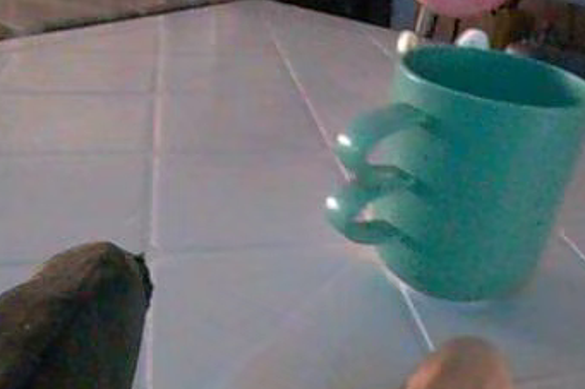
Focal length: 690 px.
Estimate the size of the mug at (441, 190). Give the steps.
Physical size ≈ 10.5 cm
Endpoints: (406, 281), (497, 49)
Size in pixels = √((497 − 406)² + (281 − 49)²) = 249 px
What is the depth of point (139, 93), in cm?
46.2
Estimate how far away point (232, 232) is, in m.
0.312
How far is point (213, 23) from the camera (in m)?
0.682
